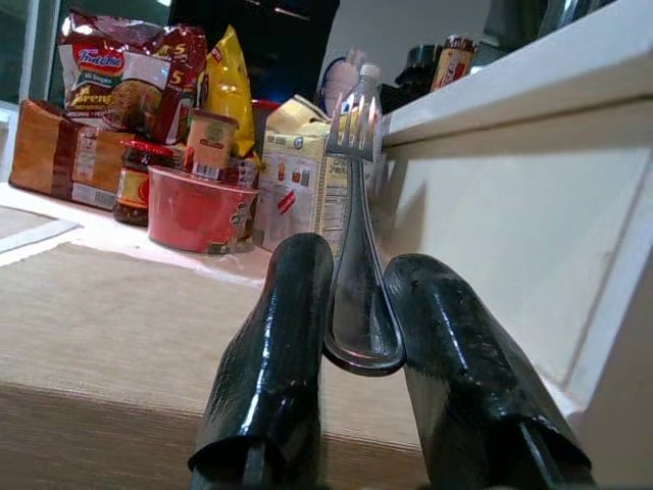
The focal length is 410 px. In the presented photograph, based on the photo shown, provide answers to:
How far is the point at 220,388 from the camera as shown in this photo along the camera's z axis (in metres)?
0.06

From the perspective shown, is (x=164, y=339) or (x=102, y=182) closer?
(x=164, y=339)

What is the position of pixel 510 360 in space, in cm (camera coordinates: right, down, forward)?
(2.8, 1.8, 6.2)

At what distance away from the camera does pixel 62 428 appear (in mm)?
184

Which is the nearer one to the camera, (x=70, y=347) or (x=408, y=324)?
(x=408, y=324)

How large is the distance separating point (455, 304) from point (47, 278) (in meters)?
0.32

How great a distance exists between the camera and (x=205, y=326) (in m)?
0.28

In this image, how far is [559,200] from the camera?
27.3 centimetres

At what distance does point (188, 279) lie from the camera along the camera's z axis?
1.240 ft

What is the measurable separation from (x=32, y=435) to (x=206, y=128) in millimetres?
382

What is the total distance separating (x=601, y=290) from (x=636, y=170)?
2.61 inches

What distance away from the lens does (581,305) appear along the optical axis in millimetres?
237

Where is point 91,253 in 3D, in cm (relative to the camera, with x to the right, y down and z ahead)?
(-21.9, 1.3, 38.5)

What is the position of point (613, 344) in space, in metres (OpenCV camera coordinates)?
(0.149, 0.054, 0.213)

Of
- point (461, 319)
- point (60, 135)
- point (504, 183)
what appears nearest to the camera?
point (461, 319)

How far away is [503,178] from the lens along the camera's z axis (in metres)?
0.35

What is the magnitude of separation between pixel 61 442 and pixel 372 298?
0.17m

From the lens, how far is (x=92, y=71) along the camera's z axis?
0.57 m

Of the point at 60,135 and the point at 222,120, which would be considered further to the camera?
the point at 60,135

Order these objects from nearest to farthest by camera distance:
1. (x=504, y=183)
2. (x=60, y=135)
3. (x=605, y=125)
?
(x=605, y=125) < (x=504, y=183) < (x=60, y=135)

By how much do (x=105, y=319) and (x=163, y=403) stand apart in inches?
3.81

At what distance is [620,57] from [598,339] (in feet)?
0.48

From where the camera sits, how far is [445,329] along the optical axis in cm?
6.8
